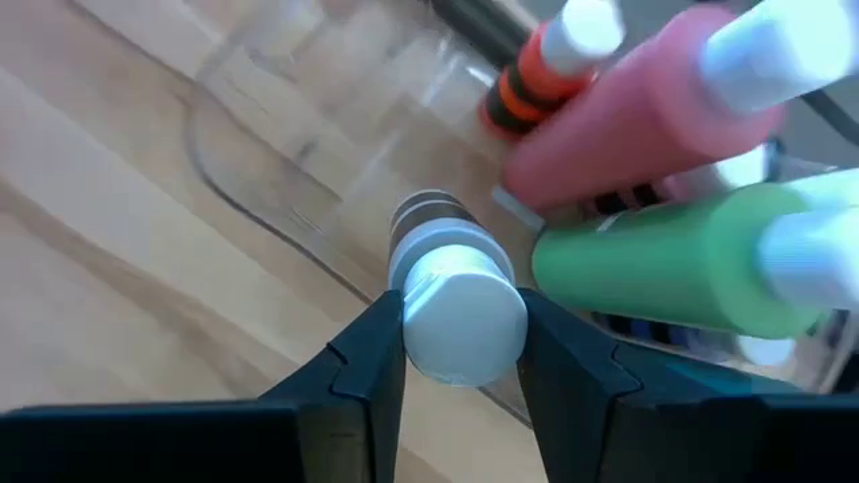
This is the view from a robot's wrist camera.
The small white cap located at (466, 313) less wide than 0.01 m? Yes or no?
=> no
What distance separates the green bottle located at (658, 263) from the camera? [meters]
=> around 0.154 m
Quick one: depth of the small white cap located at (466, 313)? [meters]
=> around 0.091 m
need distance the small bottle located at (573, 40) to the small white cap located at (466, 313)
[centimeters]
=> around 13.2 cm
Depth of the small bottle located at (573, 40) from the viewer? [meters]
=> around 0.170 m
